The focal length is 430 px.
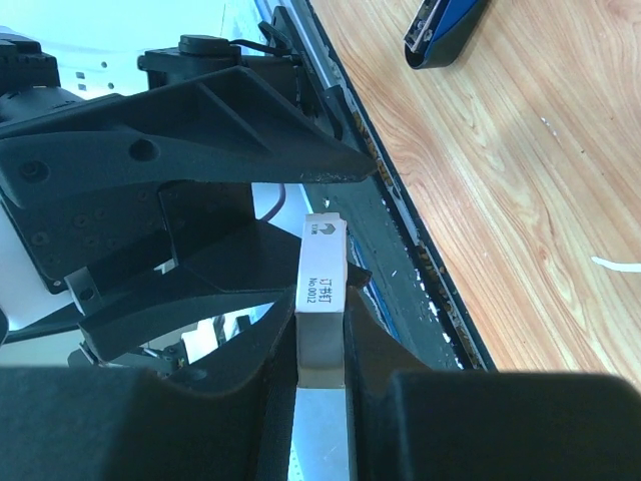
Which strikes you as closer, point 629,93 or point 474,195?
point 629,93

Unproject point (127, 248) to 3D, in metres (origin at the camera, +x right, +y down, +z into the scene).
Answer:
(-0.083, 0.003, 0.190)

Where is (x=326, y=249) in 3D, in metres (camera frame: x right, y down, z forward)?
(0.002, 0.003, 0.140)

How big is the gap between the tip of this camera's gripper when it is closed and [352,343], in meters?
0.056

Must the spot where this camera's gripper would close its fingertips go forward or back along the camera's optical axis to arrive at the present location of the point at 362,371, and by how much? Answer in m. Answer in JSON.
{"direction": "back", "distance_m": 0.073}

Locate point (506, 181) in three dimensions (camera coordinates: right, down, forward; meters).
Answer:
(0.107, -0.034, 0.242)

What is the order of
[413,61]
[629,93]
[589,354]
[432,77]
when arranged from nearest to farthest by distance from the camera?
[629,93], [589,354], [413,61], [432,77]

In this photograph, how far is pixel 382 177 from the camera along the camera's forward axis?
364mm

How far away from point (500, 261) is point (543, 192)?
0.051m

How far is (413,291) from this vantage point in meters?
0.340

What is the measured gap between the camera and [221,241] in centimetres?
21.6

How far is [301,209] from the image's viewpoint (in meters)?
0.508

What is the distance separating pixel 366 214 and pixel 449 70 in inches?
5.92

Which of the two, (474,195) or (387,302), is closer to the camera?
(474,195)

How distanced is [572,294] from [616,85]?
101mm

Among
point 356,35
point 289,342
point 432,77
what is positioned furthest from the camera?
point 356,35

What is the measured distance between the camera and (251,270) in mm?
198

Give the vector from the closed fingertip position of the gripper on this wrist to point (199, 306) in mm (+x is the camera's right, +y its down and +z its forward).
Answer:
(-53, 10, 40)

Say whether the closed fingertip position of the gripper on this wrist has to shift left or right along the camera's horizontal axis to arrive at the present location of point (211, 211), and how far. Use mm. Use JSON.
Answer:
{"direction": "left", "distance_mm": 53}

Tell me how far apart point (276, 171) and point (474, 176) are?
15.8 cm

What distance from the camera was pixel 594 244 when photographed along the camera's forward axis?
0.654 feet

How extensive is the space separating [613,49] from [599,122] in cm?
3.1

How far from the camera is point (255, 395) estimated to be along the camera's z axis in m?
0.062

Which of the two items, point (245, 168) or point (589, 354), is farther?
point (589, 354)

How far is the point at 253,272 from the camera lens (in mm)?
197

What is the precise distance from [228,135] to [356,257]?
0.258m

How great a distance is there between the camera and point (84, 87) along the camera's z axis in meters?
0.391
